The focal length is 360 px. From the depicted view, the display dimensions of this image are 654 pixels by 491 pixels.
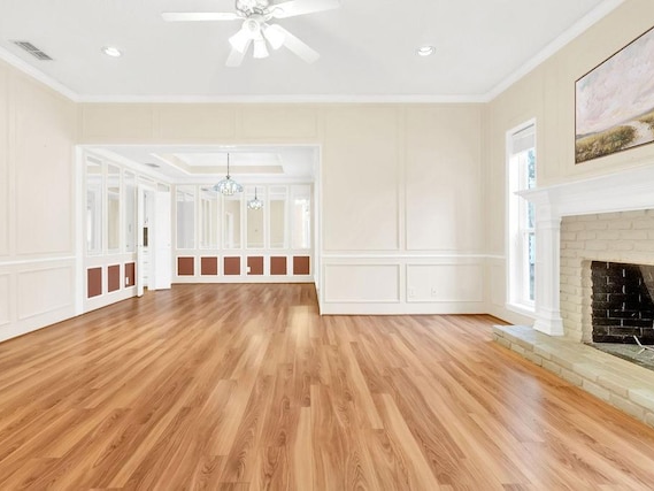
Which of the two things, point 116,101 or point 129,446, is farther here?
point 116,101

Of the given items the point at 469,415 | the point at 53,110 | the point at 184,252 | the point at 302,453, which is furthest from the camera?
the point at 184,252

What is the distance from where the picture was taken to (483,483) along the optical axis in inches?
63.6

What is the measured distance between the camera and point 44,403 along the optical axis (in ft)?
7.57

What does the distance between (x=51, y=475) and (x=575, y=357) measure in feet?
11.5

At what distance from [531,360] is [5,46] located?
6.03 m

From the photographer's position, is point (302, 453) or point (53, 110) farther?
point (53, 110)

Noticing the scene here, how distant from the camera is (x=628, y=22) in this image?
3019mm

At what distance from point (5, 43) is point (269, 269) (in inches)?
262

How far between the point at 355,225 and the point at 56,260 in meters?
4.03

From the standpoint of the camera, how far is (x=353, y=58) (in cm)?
398

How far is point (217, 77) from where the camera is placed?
434cm

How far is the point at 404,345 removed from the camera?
3730 millimetres

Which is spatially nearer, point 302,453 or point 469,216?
point 302,453

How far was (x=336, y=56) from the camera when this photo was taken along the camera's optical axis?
395 cm

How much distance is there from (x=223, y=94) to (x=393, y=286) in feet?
11.7

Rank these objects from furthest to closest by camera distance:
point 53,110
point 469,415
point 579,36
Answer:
point 53,110, point 579,36, point 469,415

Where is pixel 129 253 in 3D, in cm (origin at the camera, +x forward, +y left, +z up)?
(665, 379, -15)

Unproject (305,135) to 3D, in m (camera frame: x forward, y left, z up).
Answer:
(5.04, 0.32, 1.56)

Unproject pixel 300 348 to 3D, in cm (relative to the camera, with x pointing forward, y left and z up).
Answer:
(357, 27, -104)

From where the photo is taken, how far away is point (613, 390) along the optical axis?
2.41 metres

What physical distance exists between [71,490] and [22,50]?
14.3ft

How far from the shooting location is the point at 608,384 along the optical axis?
2.44m
